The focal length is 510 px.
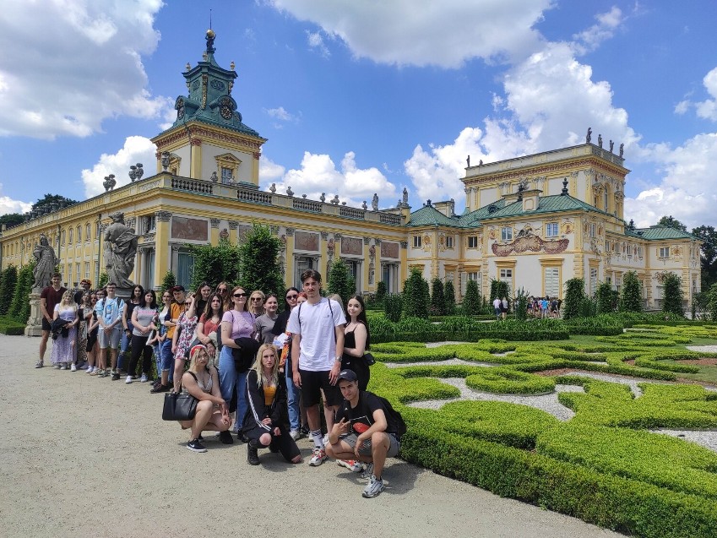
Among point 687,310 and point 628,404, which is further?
point 687,310

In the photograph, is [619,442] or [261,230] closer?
[619,442]

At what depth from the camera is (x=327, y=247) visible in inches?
1425

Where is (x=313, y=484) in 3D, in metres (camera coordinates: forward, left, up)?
(5.17, 0.45, -2.18)

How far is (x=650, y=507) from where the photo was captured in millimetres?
4002

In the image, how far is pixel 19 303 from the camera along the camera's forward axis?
2831 centimetres

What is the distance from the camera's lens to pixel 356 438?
5.22 meters

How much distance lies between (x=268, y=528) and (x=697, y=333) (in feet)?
67.2

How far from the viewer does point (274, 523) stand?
4.29 m

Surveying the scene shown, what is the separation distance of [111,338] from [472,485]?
873 cm

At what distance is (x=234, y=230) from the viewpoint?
31.0 metres

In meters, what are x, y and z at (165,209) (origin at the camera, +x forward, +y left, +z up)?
(28.27, 10.64, 3.27)

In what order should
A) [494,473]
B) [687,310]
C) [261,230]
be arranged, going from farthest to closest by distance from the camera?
1. [687,310]
2. [261,230]
3. [494,473]

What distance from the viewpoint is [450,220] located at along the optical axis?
145 feet

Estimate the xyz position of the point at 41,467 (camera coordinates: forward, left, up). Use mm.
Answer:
(5444, 3369, -2111)

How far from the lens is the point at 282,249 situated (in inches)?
1306

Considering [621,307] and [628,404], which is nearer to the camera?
[628,404]

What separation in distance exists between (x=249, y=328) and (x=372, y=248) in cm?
3253

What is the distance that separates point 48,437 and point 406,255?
36755 mm

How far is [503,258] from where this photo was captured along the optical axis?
37991 millimetres

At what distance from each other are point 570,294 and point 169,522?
26.2 m

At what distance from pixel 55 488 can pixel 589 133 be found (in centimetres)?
5056

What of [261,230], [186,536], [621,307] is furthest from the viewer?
[621,307]
